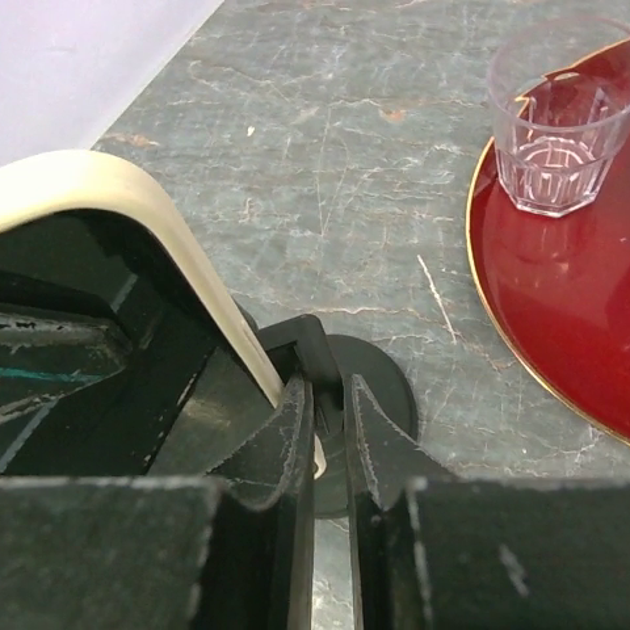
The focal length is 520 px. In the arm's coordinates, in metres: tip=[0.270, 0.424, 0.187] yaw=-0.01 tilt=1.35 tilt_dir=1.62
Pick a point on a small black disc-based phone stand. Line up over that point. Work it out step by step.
Small black disc-based phone stand: pixel (297, 344)
Where the gripper would land: (333, 387)
Gap right in the picture ≈ -0.006 m
Gap up in the picture ≈ 0.008 m
Picture right, in the arm's axes = (cos(yaw), sin(yaw)) = (cos(-0.01), sin(-0.01)) = (1.000, -0.010)
Picture up, in the arm's axes = (-sin(yaw), cos(yaw)) = (0.010, 1.000)
Move = gap right × picture right + gap up × picture up = -0.006 × (1.000, -0.010) + 0.008 × (0.010, 1.000) = (-0.006, 0.008) m
Target = tip + move = (0.270, 0.424) + (-0.006, 0.008) = (0.264, 0.432) m
Distance to move = √((-0.006)² + 0.008²) = 0.010 m
Lined up before the move (within 0.02 m)? 0.010 < 0.02, so yes
